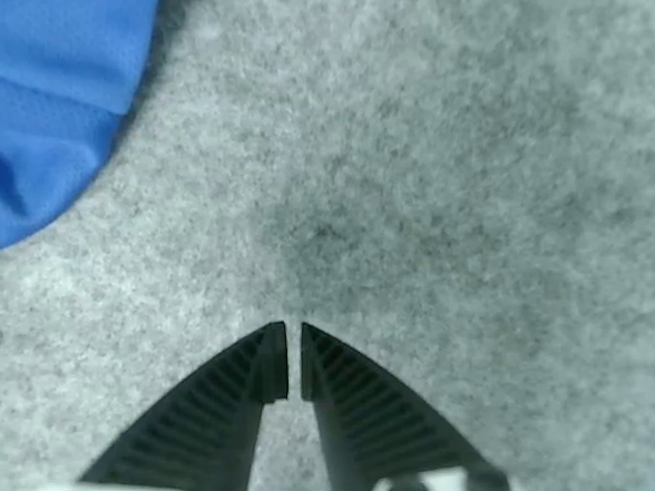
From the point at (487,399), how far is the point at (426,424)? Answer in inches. 2.6 inches
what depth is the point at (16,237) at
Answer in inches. 4.7 inches
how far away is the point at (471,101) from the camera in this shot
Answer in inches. 5.0 inches
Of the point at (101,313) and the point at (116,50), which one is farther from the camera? the point at (101,313)
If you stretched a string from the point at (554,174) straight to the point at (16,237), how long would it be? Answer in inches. 5.3 inches
